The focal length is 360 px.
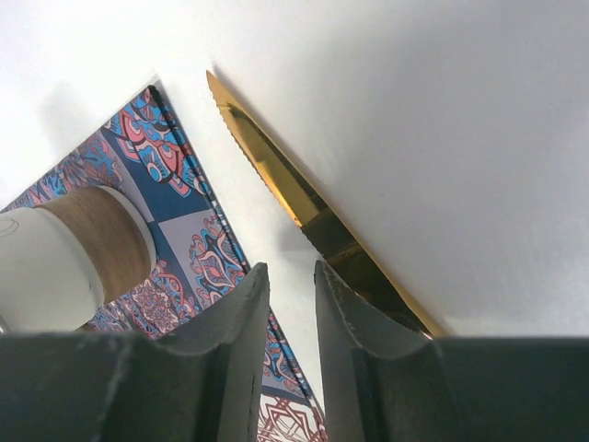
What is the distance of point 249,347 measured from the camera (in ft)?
0.289

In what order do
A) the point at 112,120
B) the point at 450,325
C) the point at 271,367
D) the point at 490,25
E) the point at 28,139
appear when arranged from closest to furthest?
the point at 490,25 < the point at 450,325 < the point at 112,120 < the point at 271,367 < the point at 28,139

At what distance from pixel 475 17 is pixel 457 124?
0.026 metres

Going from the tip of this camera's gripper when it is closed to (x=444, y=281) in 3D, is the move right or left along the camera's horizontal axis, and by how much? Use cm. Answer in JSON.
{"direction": "right", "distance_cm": 5.2}

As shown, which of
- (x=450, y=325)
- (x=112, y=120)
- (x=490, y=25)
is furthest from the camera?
(x=112, y=120)

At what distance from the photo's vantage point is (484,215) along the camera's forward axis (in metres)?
0.106

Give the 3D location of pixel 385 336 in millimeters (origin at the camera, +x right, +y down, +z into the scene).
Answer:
(19, 23, 74)

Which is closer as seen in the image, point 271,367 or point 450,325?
point 450,325

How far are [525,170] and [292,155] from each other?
0.247 ft

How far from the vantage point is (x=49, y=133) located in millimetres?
235

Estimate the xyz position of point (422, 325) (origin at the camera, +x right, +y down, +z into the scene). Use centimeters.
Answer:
(4.7, 3.7, 13.1)

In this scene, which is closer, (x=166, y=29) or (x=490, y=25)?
(x=490, y=25)

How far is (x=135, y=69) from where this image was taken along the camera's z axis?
0.534ft

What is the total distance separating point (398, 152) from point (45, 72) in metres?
0.210

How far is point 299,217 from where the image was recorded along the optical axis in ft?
0.470

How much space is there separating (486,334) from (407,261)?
36mm

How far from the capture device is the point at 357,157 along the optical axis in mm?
120

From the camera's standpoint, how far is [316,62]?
114mm

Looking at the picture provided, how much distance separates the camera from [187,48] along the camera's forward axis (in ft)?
0.462

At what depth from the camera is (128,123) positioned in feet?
0.574

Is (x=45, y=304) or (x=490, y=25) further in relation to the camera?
(x=45, y=304)

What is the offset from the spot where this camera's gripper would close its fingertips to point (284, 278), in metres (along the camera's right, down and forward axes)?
(-0.004, 0.007, 0.017)

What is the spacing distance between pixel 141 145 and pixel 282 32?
0.099m

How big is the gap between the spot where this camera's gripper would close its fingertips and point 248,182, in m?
0.041

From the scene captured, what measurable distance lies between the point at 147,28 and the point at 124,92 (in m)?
0.038

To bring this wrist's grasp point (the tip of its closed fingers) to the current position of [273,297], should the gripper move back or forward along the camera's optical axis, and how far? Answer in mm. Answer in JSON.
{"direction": "forward", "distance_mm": 28}

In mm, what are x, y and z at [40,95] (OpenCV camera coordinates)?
(-158, -81, 220)
